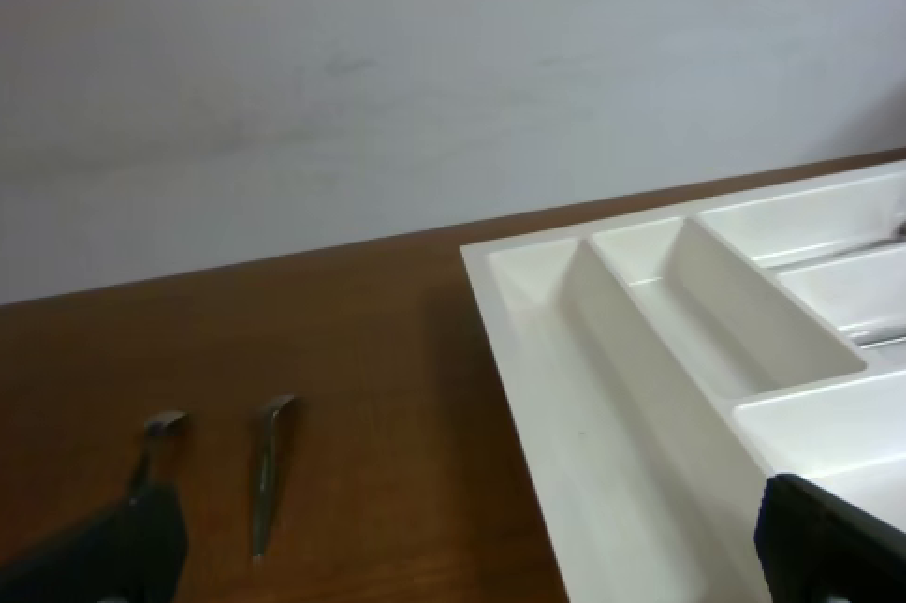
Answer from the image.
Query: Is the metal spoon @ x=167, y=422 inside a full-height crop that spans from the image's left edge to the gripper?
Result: yes
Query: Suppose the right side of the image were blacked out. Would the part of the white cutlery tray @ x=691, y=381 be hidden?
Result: yes
